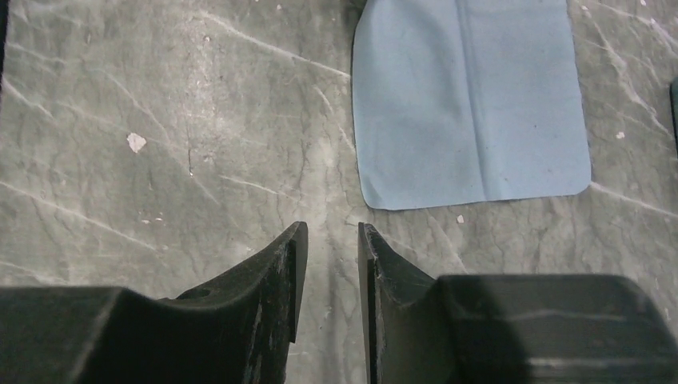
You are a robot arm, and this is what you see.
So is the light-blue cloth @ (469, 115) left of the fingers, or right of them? right
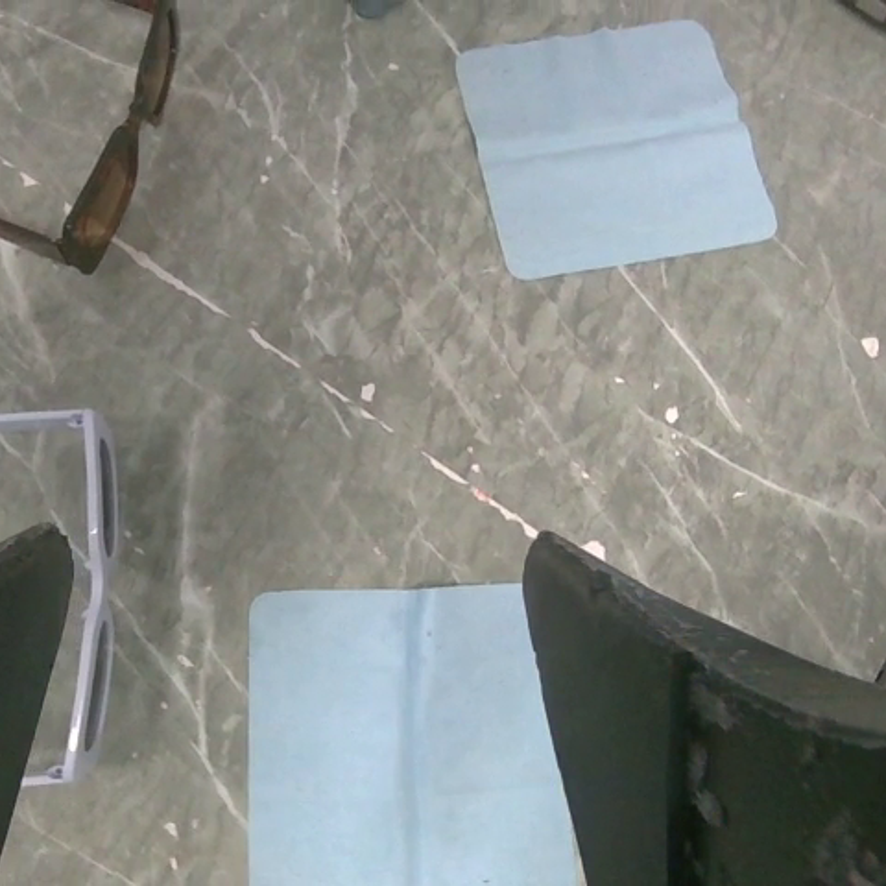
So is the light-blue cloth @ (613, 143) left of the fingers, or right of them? right
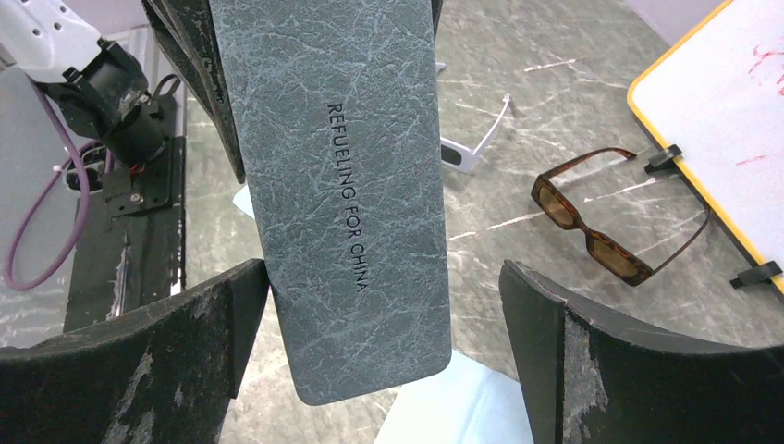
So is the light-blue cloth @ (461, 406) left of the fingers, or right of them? right
